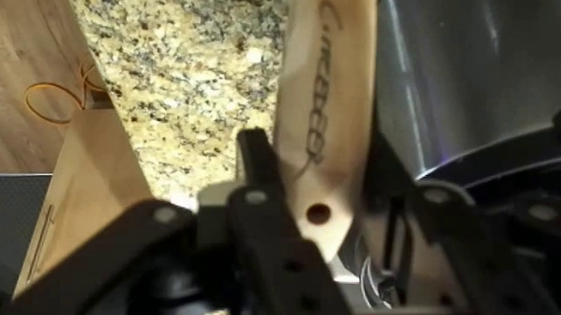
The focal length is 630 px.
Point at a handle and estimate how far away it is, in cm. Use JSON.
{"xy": [325, 83], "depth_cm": 14.4}
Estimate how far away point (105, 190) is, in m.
1.64
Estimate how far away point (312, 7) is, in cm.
14.5
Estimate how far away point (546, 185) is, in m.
0.25
